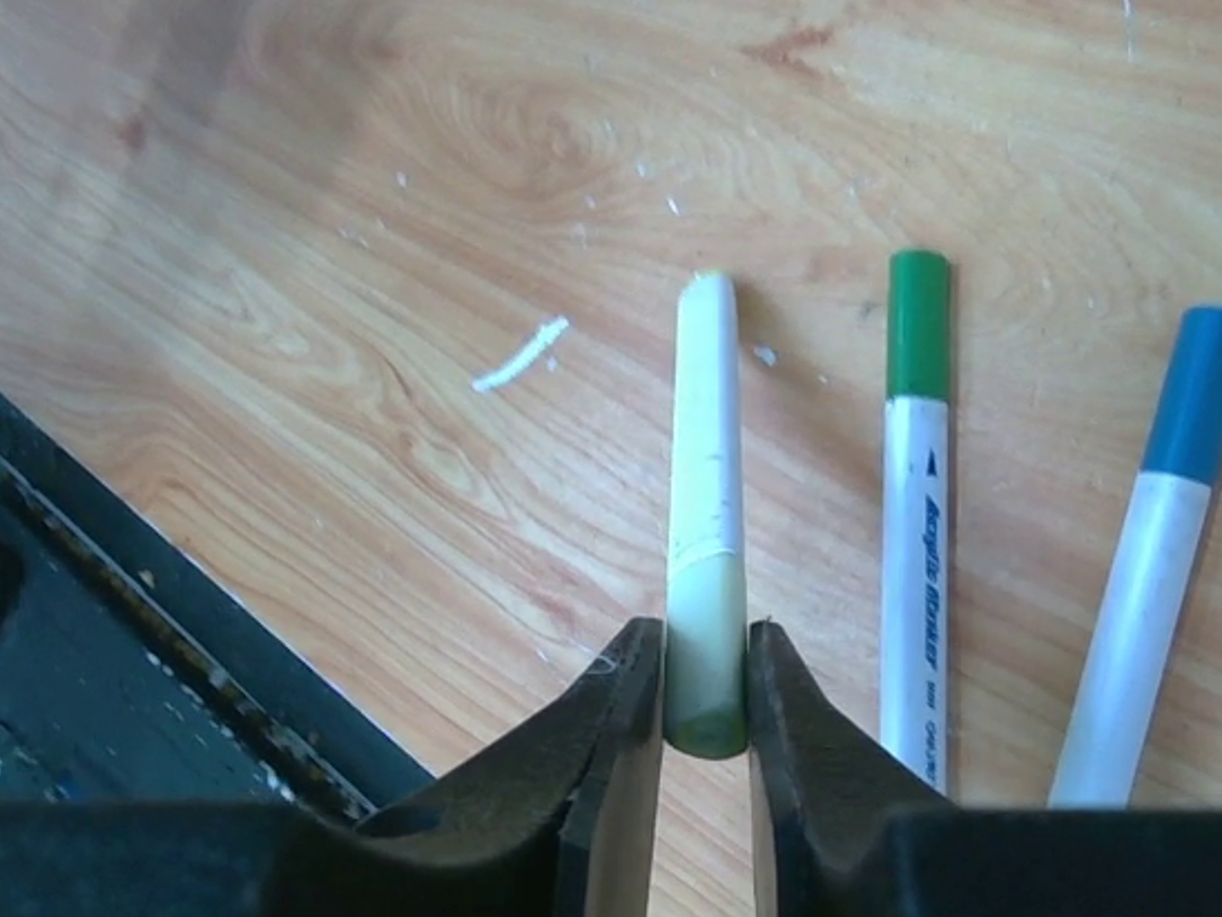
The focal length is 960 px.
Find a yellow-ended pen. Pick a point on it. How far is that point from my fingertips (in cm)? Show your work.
Where the fingertips would meet: pixel (706, 650), depth ~ 14.9 cm
Yellow-ended pen: pixel (703, 460), depth ~ 17.6 cm
Forward = object depth - fingertip depth = 17.6 - 14.9 = 2.7 cm
Right of the fingertips ~ -0.2 cm
Down from the fingertips ~ -3.1 cm
Total distance = sqrt(forward**2 + right**2 + down**2) = sqrt(2.7**2 + (-0.2)**2 + (-3.1)**2) = 4.1 cm
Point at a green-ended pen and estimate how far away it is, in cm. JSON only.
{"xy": [915, 529], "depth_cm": 18.9}
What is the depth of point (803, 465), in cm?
21.0
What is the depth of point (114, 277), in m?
0.34
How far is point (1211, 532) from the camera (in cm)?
17.2
